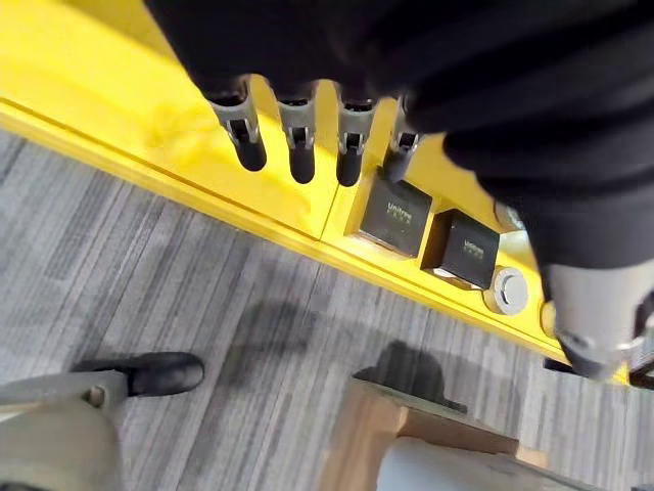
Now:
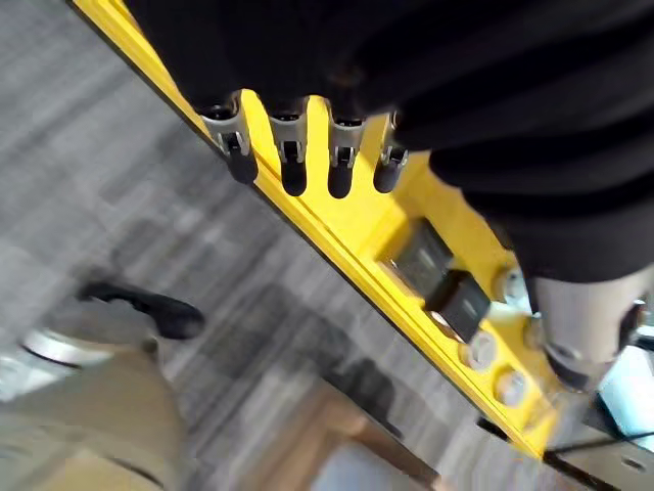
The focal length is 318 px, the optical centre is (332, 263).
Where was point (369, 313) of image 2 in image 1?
[379, 295]
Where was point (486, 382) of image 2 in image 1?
[530, 321]
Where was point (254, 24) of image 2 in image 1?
on the gripper
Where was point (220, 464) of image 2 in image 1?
out of view
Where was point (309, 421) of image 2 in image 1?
[356, 427]
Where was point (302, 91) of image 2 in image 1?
on the gripper
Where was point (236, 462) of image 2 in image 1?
out of view
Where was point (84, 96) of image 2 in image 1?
out of view
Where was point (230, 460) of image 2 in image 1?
out of view
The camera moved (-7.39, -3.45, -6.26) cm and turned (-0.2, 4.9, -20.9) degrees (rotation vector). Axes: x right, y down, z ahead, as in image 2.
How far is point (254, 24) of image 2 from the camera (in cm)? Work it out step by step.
In image 1: it moves with the camera, so can't triangulate
Estimated depth ≈ 6.8 cm
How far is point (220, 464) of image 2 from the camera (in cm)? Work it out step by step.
In image 1: out of view, so can't triangulate
Estimated depth ≈ 63.2 cm
